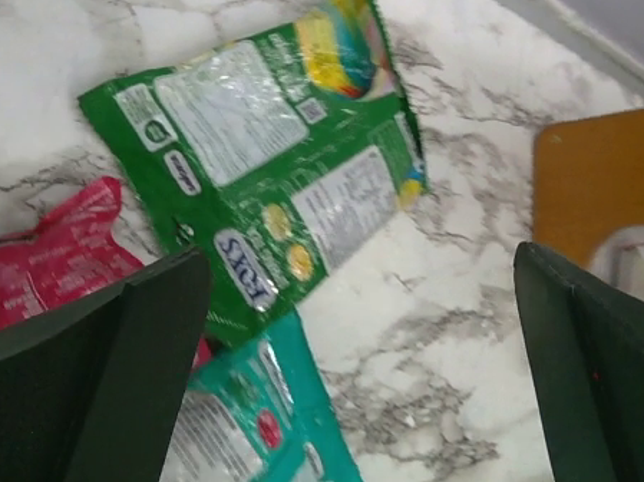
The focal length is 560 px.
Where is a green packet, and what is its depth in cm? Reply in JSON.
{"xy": [268, 171], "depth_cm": 27.5}
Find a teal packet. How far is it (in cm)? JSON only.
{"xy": [247, 451], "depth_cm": 25.4}
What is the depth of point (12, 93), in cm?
23.7
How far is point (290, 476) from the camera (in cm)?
26.5
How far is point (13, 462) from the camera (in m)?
0.07
